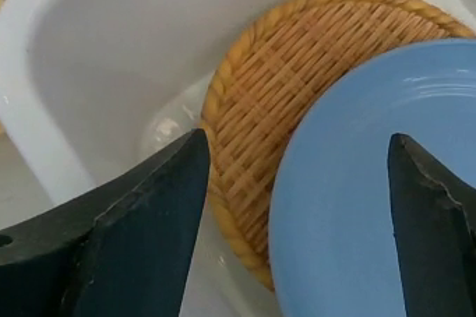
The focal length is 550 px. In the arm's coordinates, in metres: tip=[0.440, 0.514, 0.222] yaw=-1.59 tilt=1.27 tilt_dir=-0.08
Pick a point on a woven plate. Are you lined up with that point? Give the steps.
Woven plate: at (291, 69)
Going straight down, the gripper lands at: (258, 210)
Error right in the image: about 0.014 m
Error up in the image: about 0.073 m
Image right, in the arm's axes = (cos(yaw), sin(yaw)) = (cos(-1.59), sin(-1.59)) = (-0.019, -1.000)
Image up, in the arm's axes = (-sin(yaw), cos(yaw)) = (1.000, -0.019)
Move = error right * image right + error up * image up = 0.014 * (-0.019, -1.000) + 0.073 * (1.000, -0.019) = (0.073, -0.015) m
Goal = tip + move = (0.440, 0.514) + (0.073, -0.015) = (0.513, 0.499) m
Length of the move = sqrt(0.073^2 + (-0.015)^2) = 0.075 m
Lined up (within 0.02 m)? 0.075 >= 0.02, so no
